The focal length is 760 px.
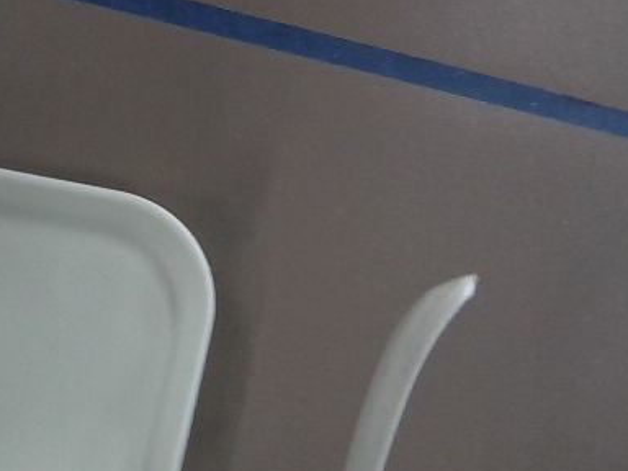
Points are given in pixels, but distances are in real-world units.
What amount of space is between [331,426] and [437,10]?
143mm

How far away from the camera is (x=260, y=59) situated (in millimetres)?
245

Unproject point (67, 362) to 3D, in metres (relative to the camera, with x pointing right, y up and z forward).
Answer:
(-0.070, -0.036, 0.216)

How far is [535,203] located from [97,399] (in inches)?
5.96

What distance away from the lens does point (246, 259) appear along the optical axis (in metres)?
0.233

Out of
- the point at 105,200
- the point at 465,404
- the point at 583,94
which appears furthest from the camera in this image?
the point at 583,94

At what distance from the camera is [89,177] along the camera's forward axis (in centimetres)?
22.7

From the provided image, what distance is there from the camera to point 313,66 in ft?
0.816

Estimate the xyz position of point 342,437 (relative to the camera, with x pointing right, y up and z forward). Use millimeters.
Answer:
(8, -59, 229)

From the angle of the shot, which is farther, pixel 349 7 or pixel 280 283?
pixel 349 7

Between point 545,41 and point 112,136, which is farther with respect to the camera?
point 545,41

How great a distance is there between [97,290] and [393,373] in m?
0.092

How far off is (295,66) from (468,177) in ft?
0.223

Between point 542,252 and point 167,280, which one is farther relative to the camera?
point 542,252

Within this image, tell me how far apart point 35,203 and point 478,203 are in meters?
0.139

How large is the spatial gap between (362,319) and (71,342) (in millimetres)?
86

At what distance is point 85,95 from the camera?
0.760 ft

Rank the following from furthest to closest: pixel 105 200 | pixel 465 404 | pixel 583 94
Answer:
pixel 583 94 → pixel 465 404 → pixel 105 200

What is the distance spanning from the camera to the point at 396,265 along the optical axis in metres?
0.242

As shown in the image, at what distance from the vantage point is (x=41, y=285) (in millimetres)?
218

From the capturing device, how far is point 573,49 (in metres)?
0.269

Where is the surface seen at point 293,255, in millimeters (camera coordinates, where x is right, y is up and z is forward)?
(-6, -6, 236)

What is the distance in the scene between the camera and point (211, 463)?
22.0 cm
